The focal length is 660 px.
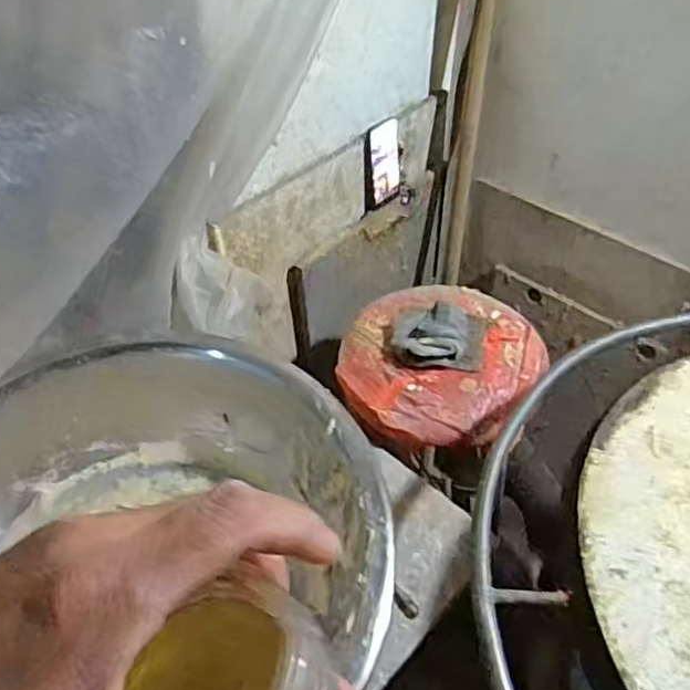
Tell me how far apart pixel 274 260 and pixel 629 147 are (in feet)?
2.108

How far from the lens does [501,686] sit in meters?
0.583

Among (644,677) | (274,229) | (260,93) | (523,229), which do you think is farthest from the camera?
(523,229)

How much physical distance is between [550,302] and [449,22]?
1.904ft

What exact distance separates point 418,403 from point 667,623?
438mm

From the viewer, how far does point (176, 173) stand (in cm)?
84.0

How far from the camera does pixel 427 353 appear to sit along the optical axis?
3.174 ft

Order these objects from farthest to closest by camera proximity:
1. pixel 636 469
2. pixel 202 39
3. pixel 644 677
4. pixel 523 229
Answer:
pixel 523 229 → pixel 202 39 → pixel 636 469 → pixel 644 677

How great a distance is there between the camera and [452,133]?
1318 millimetres

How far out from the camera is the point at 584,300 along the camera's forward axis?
1319mm

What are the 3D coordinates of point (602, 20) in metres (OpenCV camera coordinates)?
(0.413, -0.523, 1.057)

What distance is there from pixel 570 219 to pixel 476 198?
19.9 cm

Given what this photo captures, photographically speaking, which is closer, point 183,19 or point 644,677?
point 644,677

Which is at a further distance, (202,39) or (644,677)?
(202,39)

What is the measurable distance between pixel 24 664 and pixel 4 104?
2.206 ft

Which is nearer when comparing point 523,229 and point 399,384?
point 399,384

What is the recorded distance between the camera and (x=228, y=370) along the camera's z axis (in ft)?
3.052

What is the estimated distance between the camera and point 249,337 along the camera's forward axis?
1.158 meters

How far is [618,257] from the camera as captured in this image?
1.250m

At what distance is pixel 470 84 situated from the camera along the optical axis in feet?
3.980

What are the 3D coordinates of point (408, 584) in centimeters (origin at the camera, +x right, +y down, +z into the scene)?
(7.9, 30.1, 84.3)

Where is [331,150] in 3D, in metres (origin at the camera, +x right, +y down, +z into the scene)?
(-0.024, -0.333, 1.113)

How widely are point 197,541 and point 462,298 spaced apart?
3.163ft
